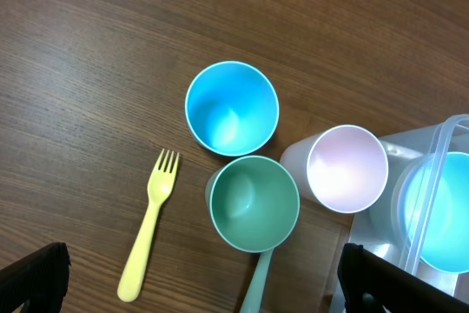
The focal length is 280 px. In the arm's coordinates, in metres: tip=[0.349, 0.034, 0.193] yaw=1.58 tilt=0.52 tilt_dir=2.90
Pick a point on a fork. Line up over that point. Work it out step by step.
Fork: at (163, 174)
Going straight down, the gripper lands at: (176, 197)
Offset right in the image ≈ -0.014 m
Offset up in the image ≈ 0.024 m
Image right, in the arm's axes = (cos(yaw), sin(yaw)) = (cos(1.58), sin(1.58)) = (-0.009, 1.000)
Image up, in the arm's axes = (-sin(yaw), cos(yaw)) = (-1.000, -0.009)
Move = offset right * image right + offset up * image up = -0.014 * (-0.009, 1.000) + 0.024 * (-1.000, -0.009) = (-0.024, -0.014) m
Target = tip + move = (0.349, 0.034) + (-0.024, -0.014) = (0.325, 0.020) m
Length of the move = sqrt((-0.024)^2 + (-0.014)^2) = 0.028 m
Lined up already (within 0.02 m)? 0.028 >= 0.02, so no
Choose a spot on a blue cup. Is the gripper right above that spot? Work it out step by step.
Blue cup: at (231, 96)
Going straight down, the gripper lands at: (176, 197)
Offset right in the image ≈ 0.053 m
Offset up in the image ≈ 0.104 m
Image right, in the arm's axes = (cos(yaw), sin(yaw)) = (cos(1.58), sin(1.58)) = (-0.009, 1.000)
Image up, in the arm's axes = (-sin(yaw), cos(yaw)) = (-1.000, -0.009)
Move = offset right * image right + offset up * image up = 0.053 * (-0.009, 1.000) + 0.104 * (-1.000, -0.009) = (-0.104, 0.052) m
Target = tip + move = (0.349, 0.034) + (-0.104, 0.052) = (0.245, 0.086) m
Length of the move = sqrt((-0.104)^2 + 0.052^2) = 0.116 m
Lined up (within 0.02 m)? 0.116 >= 0.02, so no
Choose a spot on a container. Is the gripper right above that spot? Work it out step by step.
Container: at (416, 146)
Going straight down, the gripper lands at: (176, 197)
Offset right in the image ≈ 0.226 m
Offset up in the image ≈ 0.054 m
Image right, in the arm's axes = (cos(yaw), sin(yaw)) = (cos(1.58), sin(1.58)) = (-0.009, 1.000)
Image up, in the arm's axes = (-sin(yaw), cos(yaw)) = (-1.000, -0.009)
Move = offset right * image right + offset up * image up = 0.226 * (-0.009, 1.000) + 0.054 * (-1.000, -0.009) = (-0.056, 0.226) m
Target = tip + move = (0.349, 0.034) + (-0.056, 0.226) = (0.293, 0.260) m
Length of the move = sqrt((-0.056)^2 + 0.226^2) = 0.233 m
Lined up (within 0.02 m)? 0.233 >= 0.02, so no
